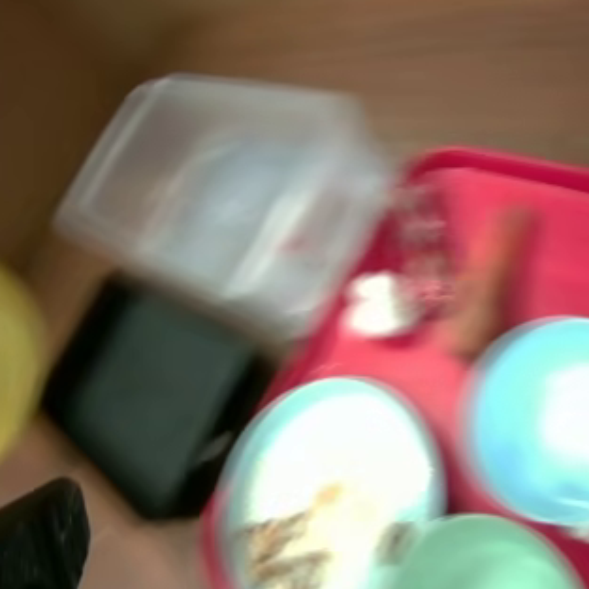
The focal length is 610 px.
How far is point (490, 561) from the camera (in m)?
0.374
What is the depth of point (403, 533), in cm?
41.1
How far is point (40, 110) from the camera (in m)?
0.861
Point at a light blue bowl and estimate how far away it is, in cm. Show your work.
Location: (576, 413)
Edges: (574, 318), (574, 525)
Span in the image = 525 − 318 = 207 px
Real span ≈ 12.2 cm
Distance = focal length × real span / span in the image = 610 × 12.2 / 207 = 36.0 cm
